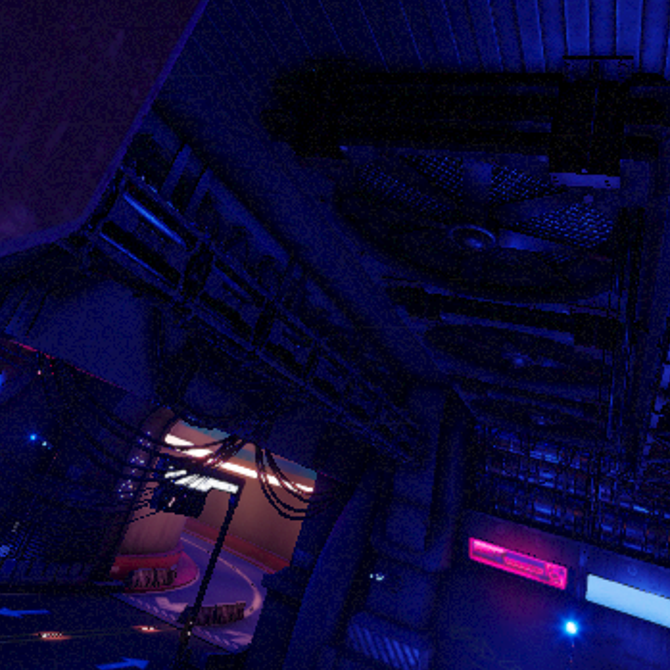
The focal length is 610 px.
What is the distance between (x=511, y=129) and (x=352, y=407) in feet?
41.9

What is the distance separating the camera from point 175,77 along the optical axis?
9.68 metres

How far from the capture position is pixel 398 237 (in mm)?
10916

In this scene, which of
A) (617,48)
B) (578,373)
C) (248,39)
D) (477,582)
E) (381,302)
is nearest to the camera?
(617,48)

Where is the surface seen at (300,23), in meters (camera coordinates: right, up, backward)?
(-0.46, 4.09, -7.51)

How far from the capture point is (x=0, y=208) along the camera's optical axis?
8.49 ft

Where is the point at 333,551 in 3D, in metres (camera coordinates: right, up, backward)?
(0.03, -8.35, -26.61)

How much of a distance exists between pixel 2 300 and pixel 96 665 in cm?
1870

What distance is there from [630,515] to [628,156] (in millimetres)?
22519

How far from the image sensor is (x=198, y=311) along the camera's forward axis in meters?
10.8

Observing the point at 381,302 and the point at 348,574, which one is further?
the point at 348,574

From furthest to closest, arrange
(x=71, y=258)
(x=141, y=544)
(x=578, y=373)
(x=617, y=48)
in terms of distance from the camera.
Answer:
(x=141, y=544) > (x=578, y=373) > (x=71, y=258) > (x=617, y=48)

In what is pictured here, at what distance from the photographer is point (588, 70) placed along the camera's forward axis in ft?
21.8

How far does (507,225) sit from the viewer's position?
948 cm

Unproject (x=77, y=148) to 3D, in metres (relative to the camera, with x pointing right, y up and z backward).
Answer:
(-1.20, 0.89, -2.83)

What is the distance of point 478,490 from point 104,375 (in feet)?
59.7

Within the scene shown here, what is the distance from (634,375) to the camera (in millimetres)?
13718

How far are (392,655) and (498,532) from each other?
19.9 ft

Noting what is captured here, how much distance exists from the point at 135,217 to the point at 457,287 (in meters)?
5.90

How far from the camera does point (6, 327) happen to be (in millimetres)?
12045

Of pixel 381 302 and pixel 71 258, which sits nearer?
pixel 71 258

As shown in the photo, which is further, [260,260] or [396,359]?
[396,359]

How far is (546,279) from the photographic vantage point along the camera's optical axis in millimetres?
10795
